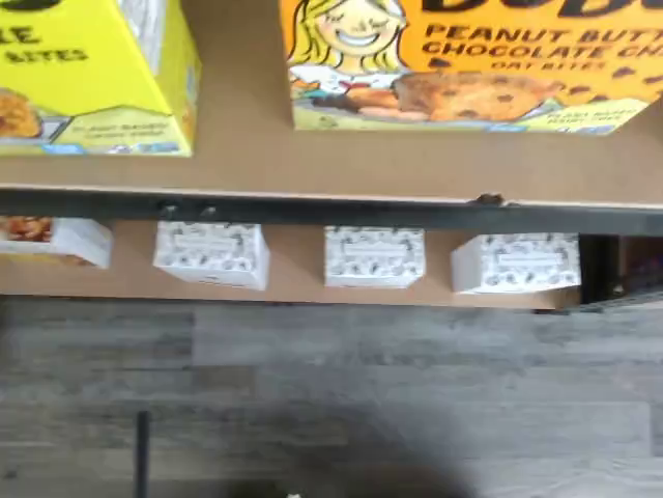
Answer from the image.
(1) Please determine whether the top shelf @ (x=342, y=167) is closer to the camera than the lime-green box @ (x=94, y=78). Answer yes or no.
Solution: No
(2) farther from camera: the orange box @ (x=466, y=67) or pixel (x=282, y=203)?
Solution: Pixel (x=282, y=203)
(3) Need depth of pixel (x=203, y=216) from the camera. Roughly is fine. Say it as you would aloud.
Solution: Thirty-four centimetres
